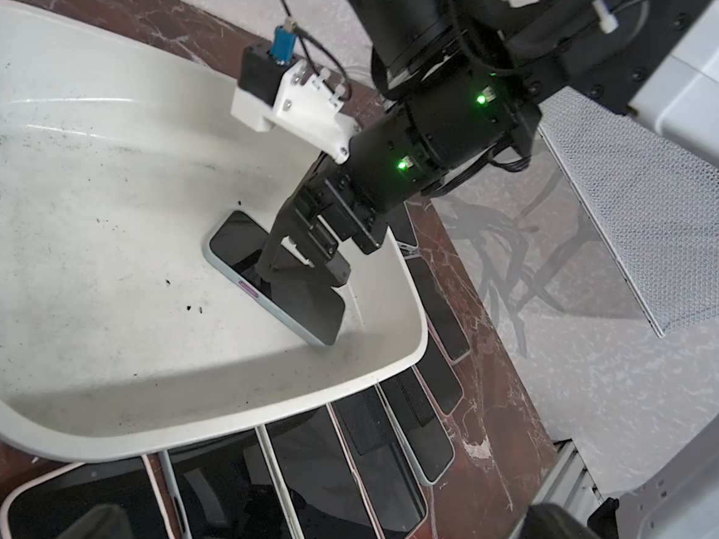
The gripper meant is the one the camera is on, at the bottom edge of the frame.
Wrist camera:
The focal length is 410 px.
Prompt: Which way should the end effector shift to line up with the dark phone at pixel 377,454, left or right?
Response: right

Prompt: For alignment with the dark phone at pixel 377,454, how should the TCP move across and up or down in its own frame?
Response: right: 5.1 cm / down: 21.3 cm

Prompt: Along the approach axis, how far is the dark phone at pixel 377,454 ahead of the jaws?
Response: about 21.9 cm

